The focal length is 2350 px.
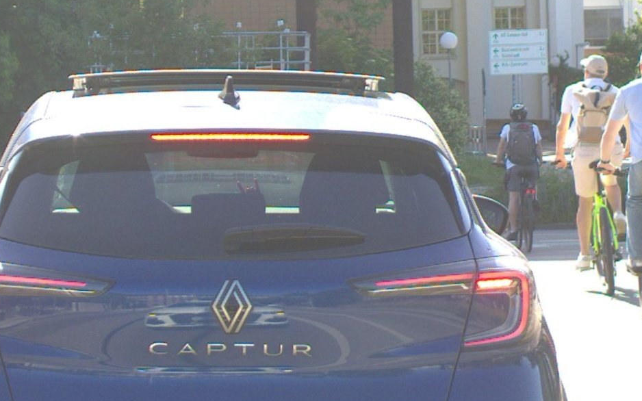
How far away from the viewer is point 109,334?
18.5 feet

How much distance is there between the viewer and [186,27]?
41.1 metres

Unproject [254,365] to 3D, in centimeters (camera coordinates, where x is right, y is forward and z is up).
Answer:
(-16, 552, -38)

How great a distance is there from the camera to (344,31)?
63.8m

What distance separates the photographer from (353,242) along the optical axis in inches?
224

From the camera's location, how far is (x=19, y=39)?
54.4 m

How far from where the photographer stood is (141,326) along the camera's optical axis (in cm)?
562

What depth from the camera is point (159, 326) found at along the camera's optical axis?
564 cm

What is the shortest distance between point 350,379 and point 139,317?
0.52 m

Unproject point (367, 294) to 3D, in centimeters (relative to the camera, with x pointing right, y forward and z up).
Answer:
(11, 569, -23)

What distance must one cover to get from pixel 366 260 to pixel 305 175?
0.30 meters

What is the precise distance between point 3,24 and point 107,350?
4944cm

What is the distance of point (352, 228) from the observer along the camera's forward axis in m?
5.80

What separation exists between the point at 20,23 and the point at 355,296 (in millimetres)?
55708

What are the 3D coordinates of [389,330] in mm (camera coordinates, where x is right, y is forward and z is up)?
(166, 5681, -313)

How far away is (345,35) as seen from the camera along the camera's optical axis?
63.7 m
